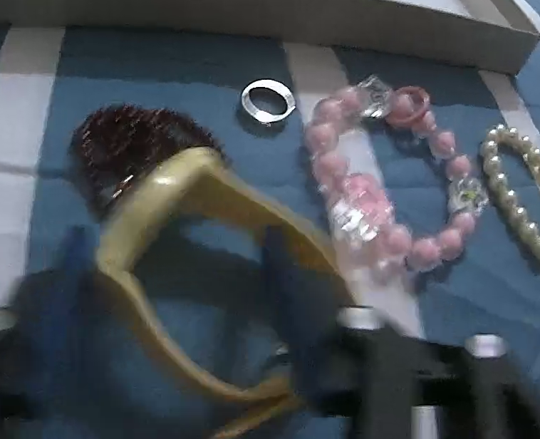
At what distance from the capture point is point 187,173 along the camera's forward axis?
0.109m

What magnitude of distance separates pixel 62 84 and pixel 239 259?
0.323 feet

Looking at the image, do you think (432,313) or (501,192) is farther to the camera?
(501,192)

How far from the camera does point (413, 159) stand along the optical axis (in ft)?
0.605

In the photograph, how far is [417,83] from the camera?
211 millimetres

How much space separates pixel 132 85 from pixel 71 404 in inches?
4.77

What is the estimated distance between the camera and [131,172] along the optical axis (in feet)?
0.456

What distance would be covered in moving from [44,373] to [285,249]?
0.069m

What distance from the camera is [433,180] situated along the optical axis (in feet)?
0.595

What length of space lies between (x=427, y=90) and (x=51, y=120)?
180 millimetres

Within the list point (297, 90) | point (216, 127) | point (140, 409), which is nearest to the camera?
point (140, 409)

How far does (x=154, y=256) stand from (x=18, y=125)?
7.2cm

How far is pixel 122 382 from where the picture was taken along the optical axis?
0.114m

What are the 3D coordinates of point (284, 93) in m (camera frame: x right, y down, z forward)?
(0.007, -0.052, 0.177)

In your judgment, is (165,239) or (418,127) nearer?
(165,239)

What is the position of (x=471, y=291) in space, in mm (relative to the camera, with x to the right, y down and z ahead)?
(80, 31, 160)

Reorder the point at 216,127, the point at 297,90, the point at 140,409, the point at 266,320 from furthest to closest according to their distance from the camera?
the point at 297,90, the point at 216,127, the point at 266,320, the point at 140,409

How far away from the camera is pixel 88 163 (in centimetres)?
13.6

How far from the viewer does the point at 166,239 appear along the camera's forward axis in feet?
0.452

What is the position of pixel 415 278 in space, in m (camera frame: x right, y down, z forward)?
(0.054, 0.023, 0.156)

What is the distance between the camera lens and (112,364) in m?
0.115

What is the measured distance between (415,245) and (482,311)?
1.68 inches

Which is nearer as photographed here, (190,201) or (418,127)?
(190,201)
